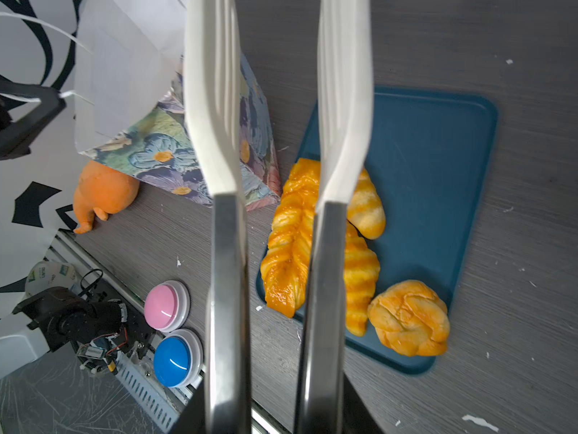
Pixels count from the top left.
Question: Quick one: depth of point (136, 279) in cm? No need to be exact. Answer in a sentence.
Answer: Point (136, 279) lies at roughly 49 cm from the camera.

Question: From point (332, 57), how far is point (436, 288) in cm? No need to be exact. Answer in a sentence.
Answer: The vector from point (332, 57) to point (436, 288) has a length of 34 cm.

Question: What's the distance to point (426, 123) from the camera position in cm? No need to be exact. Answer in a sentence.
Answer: The scene depth at point (426, 123) is 38 cm.

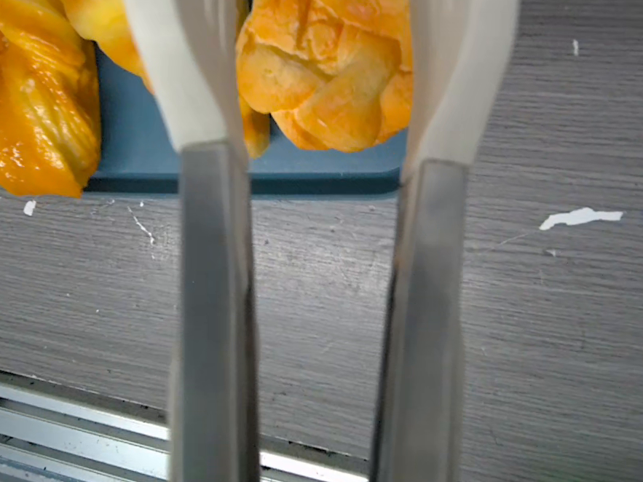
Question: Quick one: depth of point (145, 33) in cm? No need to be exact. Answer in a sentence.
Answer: Point (145, 33) lies at roughly 6 cm from the camera.

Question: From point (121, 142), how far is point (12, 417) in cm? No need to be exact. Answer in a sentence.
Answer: The vector from point (121, 142) to point (12, 417) has a length of 22 cm.

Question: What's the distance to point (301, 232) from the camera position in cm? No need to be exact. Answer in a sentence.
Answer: The scene depth at point (301, 232) is 26 cm.

